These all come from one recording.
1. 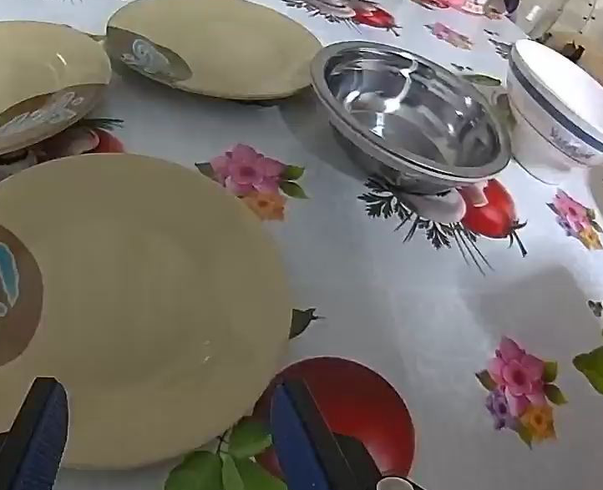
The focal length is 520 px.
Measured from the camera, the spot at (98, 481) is 15.3 cm away.
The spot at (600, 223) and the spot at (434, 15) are 30.4 cm apart.
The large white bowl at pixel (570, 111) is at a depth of 29.1 cm.
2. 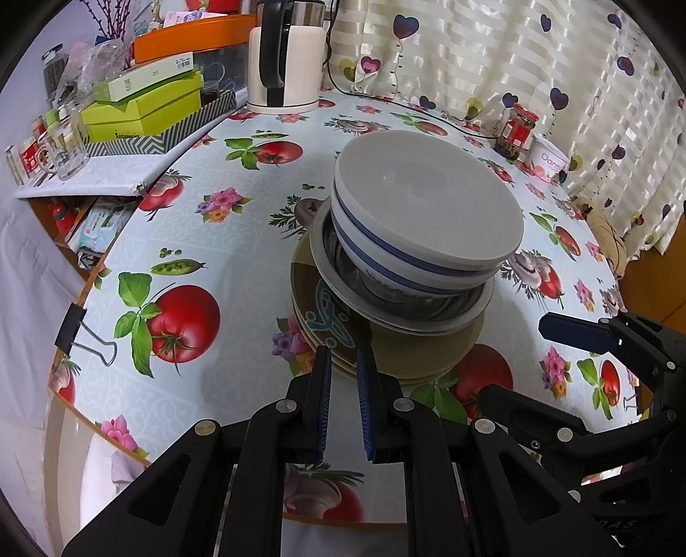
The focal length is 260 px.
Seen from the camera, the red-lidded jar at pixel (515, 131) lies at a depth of 40.4 cm.
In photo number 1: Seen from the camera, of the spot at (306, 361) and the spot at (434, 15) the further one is the spot at (434, 15).
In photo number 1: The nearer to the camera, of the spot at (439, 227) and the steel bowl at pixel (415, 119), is the spot at (439, 227).
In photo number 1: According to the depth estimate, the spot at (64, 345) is 17.7 cm from the camera.
